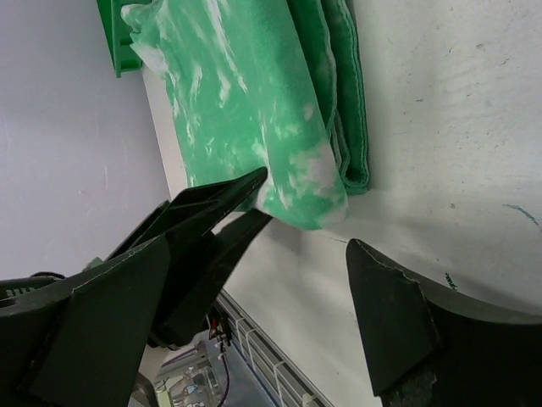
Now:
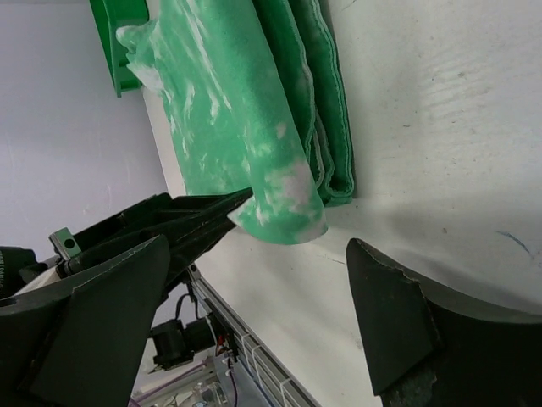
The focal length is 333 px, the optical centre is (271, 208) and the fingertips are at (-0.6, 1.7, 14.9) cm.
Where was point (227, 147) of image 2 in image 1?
[237, 131]
